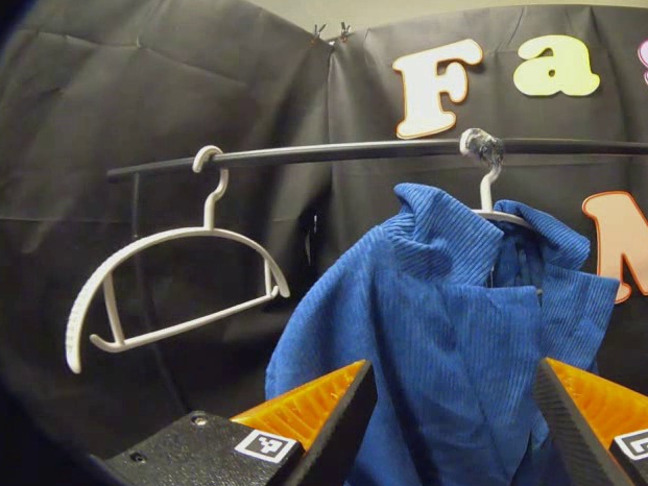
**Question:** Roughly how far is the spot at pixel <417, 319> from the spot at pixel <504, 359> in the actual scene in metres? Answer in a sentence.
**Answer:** Measured in 3D, the distance from the spot at pixel <417, 319> to the spot at pixel <504, 359> is 0.077 metres.

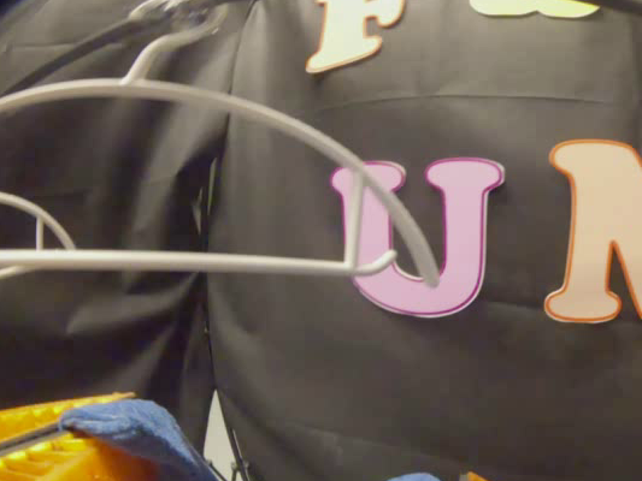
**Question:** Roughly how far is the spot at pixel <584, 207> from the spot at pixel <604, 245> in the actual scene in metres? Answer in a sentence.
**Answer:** Measured in 3D, the distance from the spot at pixel <584, 207> to the spot at pixel <604, 245> is 0.069 metres.

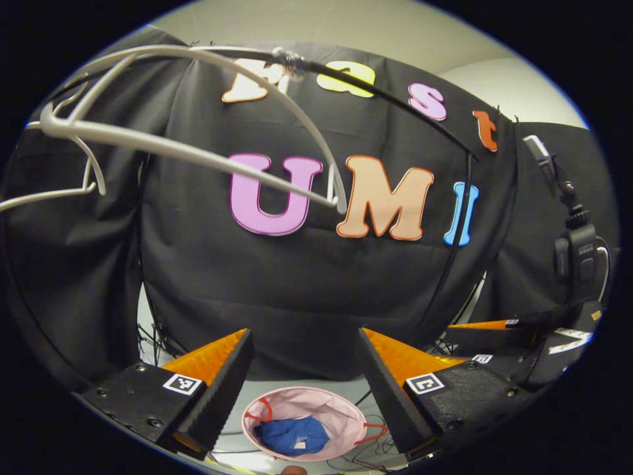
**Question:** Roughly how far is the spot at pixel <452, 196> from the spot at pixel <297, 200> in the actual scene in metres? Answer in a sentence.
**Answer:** Measured in 3D, the distance from the spot at pixel <452, 196> to the spot at pixel <297, 200> is 0.594 metres.

